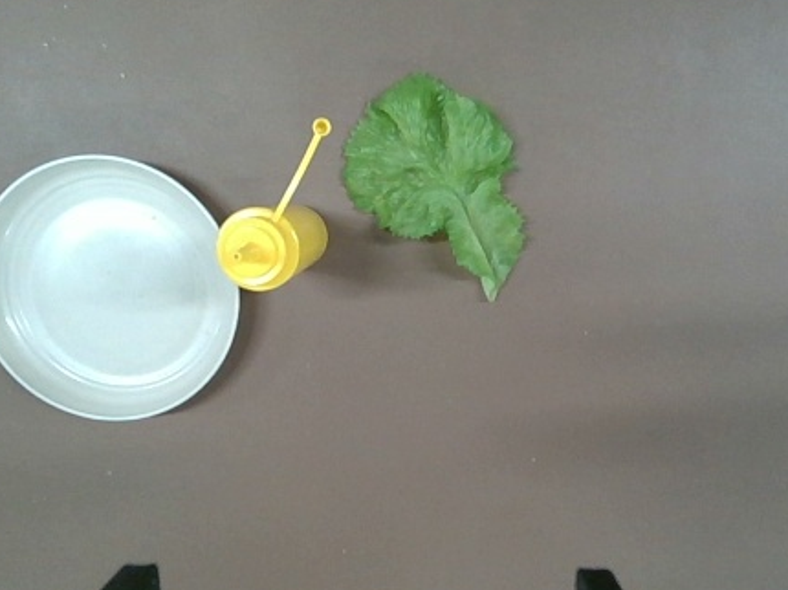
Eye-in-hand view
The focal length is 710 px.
Give me the direct distance from the leaf located at (429, 151) to the yellow squeeze bottle located at (266, 246). Use centimeters. Just the number.
17.1
For the leaf located at (429, 151) and the yellow squeeze bottle, which is farther from the camera?
leaf
26 cm wide hole, the leaf located at (429, 151) pass or not
Yes or no?
Yes
